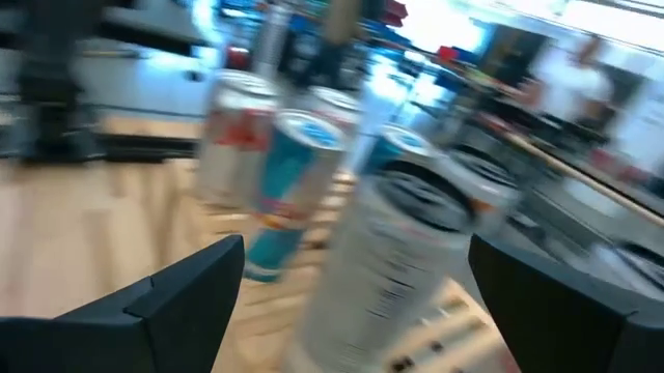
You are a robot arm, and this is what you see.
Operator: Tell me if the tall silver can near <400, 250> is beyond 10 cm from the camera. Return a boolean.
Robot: True
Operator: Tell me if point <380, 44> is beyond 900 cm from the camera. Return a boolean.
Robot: False
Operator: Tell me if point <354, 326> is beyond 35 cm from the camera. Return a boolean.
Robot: False
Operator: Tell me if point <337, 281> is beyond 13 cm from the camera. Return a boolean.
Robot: True
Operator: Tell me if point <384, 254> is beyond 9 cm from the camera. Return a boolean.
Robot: True
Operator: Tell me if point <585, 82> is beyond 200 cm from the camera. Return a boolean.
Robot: True
